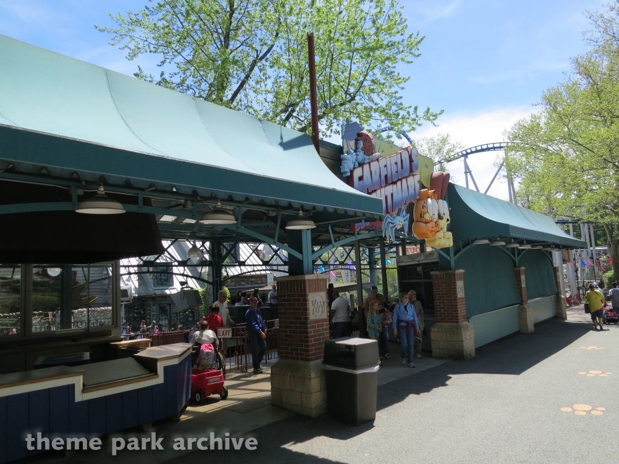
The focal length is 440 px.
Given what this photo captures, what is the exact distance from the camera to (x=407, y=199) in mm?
10812

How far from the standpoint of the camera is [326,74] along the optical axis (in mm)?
20281

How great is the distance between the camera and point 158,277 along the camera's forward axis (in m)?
25.3

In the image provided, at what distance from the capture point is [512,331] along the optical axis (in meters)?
15.7

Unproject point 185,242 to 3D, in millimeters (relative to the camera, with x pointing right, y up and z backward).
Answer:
(-7540, -642, -26625)

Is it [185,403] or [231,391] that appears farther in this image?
[231,391]

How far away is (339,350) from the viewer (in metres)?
6.82

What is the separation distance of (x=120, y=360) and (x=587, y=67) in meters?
23.9

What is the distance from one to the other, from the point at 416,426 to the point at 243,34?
739 inches

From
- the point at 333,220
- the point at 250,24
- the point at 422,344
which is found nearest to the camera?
the point at 333,220

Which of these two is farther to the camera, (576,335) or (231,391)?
(576,335)

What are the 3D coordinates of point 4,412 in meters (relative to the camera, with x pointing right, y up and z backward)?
(-3.49, -2.07, -5.02)

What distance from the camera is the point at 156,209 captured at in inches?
216

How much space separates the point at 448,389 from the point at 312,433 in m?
3.40

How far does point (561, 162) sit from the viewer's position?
23.5 metres

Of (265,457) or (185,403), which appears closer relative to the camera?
(265,457)

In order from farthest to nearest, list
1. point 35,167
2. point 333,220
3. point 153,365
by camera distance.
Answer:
point 333,220, point 153,365, point 35,167

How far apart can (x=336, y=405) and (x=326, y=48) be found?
16.9m

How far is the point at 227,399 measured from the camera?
316 inches

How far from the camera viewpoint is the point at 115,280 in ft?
30.6

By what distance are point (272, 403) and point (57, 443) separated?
3271 mm

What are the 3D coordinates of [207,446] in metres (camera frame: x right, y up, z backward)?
(-1.35, -2.85, -5.82)

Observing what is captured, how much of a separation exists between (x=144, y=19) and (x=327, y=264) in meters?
14.3
